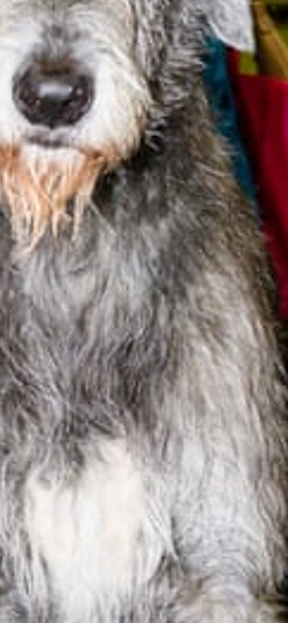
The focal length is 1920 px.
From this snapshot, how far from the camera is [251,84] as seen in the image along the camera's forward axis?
3.30 metres

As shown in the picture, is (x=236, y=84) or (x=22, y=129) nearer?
(x=22, y=129)

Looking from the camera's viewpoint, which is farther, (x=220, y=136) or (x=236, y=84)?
(x=236, y=84)

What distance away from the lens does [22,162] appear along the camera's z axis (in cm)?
202

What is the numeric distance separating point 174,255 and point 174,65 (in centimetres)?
22

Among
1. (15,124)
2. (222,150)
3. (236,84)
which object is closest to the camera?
(15,124)

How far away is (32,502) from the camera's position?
2248 mm

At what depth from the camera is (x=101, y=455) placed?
2.24 m

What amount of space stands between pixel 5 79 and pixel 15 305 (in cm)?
38

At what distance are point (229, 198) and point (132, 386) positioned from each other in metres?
0.28

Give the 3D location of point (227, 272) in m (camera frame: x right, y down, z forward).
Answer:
(0.10, -0.05, 2.32)

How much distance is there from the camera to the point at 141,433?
88.6 inches

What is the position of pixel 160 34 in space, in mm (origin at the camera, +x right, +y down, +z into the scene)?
(18, -310, 2197)

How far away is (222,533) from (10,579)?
10.3 inches

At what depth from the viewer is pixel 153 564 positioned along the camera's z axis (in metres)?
2.27

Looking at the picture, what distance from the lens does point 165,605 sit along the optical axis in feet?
7.60

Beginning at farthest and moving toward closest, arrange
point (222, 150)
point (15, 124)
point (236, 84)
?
point (236, 84) > point (222, 150) > point (15, 124)

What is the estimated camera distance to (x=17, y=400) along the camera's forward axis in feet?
7.39

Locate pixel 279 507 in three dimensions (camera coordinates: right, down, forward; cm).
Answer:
(17, 24, 234)

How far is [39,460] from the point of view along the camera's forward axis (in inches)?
88.4

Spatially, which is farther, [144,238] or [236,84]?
[236,84]

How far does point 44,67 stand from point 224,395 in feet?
1.71

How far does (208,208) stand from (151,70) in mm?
212
